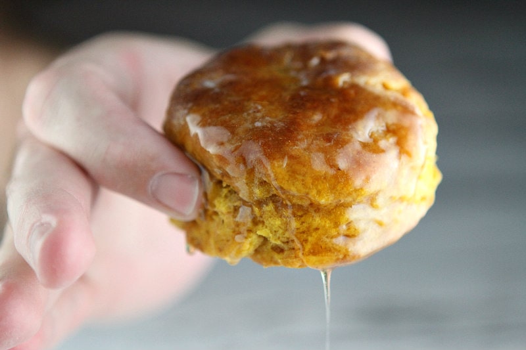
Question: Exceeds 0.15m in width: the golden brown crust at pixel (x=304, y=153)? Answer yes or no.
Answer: No.

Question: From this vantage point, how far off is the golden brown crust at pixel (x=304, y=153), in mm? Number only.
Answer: 186

